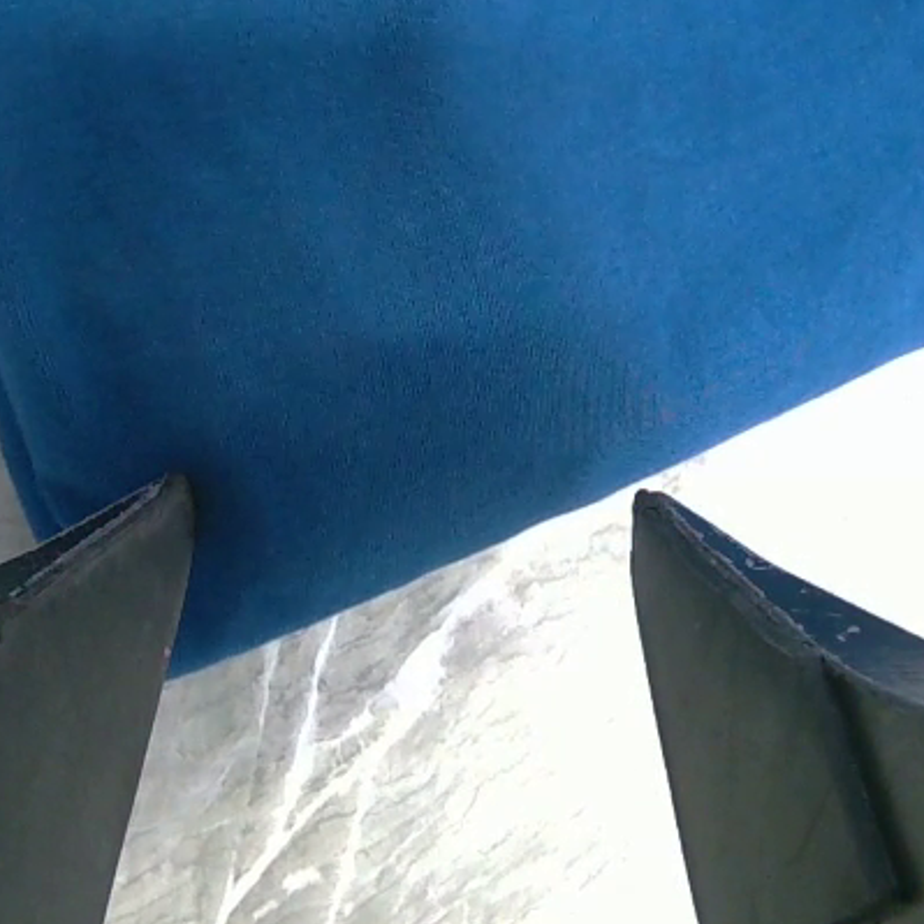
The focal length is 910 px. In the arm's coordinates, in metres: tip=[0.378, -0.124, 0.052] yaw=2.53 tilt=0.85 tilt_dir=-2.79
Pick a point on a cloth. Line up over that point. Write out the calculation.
Cloth: pixel (399, 191)
Spot straight below the gripper: (363, 480)
Offset right in the picture: about 0.007 m
Offset up in the picture: about 0.050 m
Picture right, in the arm's axes = (cos(yaw), sin(yaw)) = (cos(2.53), sin(2.53)) = (-0.819, 0.574)
Picture up, in the arm's axes = (-sin(yaw), cos(yaw)) = (-0.574, -0.819)
Move = offset right * picture right + offset up * picture up = 0.007 * (-0.819, 0.574) + 0.050 * (-0.574, -0.819) = (-0.034, -0.037) m
New position = tip + move = (0.378, -0.124) + (-0.034, -0.037) = (0.344, -0.161) m
Length of the move = sqrt((-0.034)^2 + (-0.037)^2) = 0.050 m
Lined up to begin with (within 0.02 m)? 0.050 >= 0.02, so no
